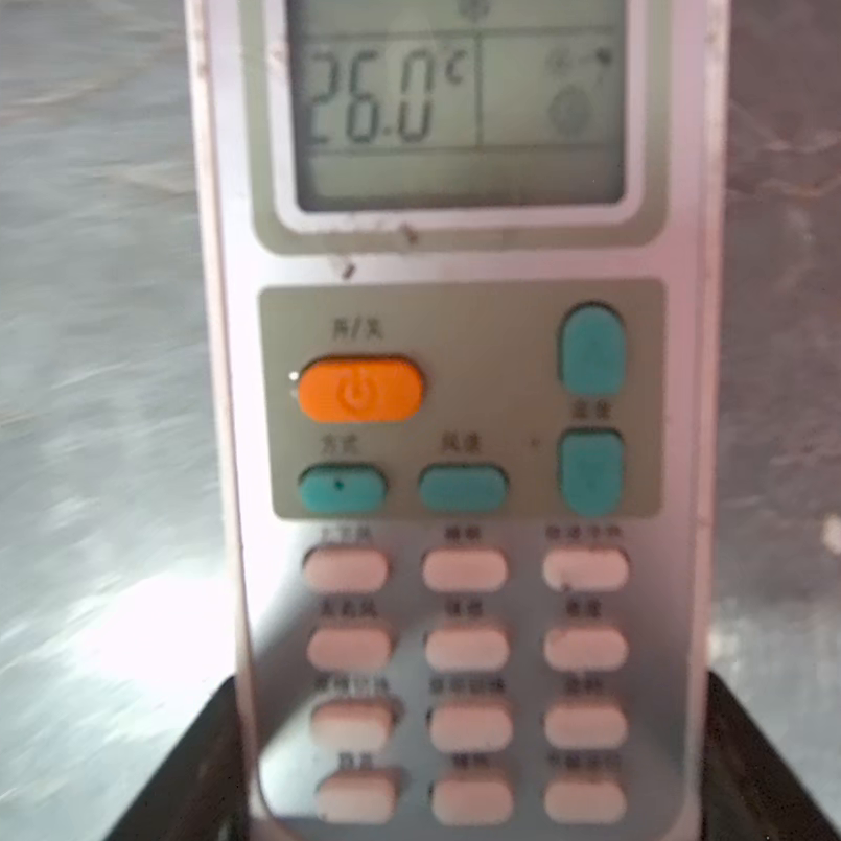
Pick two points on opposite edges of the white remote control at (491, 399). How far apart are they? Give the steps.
Real span ~ 5.3 cm
Opposite edges: (216, 399), (715, 399)
Span in the image = 715 - 216 = 499 px
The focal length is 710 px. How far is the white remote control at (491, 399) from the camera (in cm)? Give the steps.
Distance = focal length * real span / span in the image = 710 * 5.3 / 499 = 7.5 cm
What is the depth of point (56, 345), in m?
0.126
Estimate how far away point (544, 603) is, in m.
0.078
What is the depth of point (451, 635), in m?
0.077
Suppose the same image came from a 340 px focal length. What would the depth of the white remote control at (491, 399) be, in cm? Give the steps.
Distance = focal length * real span / span in the image = 340 * 5.3 / 499 = 3.6 cm
